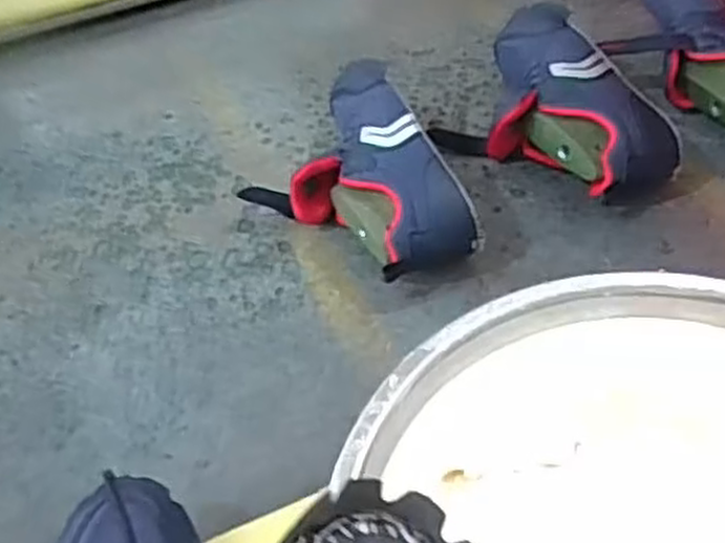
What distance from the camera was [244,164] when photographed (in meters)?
0.836

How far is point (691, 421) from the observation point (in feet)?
1.540

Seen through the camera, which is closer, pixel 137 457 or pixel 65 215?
pixel 137 457

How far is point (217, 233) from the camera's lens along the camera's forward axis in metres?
0.766

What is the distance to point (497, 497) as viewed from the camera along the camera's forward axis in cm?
42.8

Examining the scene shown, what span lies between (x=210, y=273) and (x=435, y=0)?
1.697 ft

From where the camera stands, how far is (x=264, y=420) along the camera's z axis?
61.7 centimetres

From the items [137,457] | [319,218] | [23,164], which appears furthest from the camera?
[23,164]

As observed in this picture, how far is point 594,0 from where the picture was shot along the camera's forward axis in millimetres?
1008

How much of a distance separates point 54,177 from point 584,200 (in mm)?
525

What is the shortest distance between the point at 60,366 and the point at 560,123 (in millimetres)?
480

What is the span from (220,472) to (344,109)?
374mm

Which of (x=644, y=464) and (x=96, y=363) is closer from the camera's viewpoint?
(x=644, y=464)

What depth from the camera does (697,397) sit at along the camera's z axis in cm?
47.1

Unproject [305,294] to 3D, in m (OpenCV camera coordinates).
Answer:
(-0.048, 0.019, 0.700)

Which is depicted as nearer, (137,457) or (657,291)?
(657,291)

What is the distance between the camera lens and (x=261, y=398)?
62.9cm

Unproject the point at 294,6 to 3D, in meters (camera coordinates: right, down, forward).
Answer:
(-0.086, -0.335, 1.045)

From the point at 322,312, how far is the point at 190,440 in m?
0.150

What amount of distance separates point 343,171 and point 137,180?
0.779 ft

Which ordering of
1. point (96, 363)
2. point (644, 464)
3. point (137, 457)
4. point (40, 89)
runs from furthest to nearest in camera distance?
point (40, 89) → point (96, 363) → point (137, 457) → point (644, 464)

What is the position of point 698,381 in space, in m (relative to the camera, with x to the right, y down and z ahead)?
(0.193, 0.063, 0.473)

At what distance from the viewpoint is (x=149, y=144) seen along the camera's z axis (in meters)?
0.870
